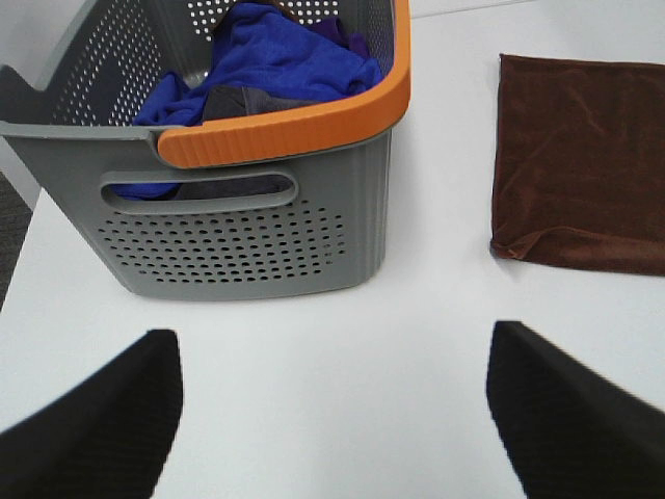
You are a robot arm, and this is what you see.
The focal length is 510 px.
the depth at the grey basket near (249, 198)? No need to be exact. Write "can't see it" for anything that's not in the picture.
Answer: I'd estimate 32 cm.
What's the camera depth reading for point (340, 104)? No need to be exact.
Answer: Maybe 28 cm.
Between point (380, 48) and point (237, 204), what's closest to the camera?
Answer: Point (237, 204) is closer to the camera.
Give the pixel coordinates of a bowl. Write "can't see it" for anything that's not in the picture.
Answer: can't see it
